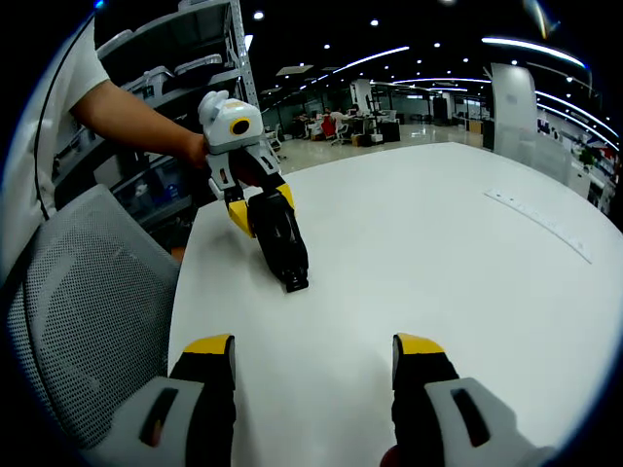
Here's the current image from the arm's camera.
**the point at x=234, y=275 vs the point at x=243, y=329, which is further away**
The point at x=234, y=275.

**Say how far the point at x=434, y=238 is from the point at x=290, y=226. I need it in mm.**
183 mm.

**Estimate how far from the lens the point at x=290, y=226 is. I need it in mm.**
209 mm.

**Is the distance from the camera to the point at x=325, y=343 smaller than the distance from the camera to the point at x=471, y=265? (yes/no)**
Yes.

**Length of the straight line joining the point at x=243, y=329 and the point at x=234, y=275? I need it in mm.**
88 mm.

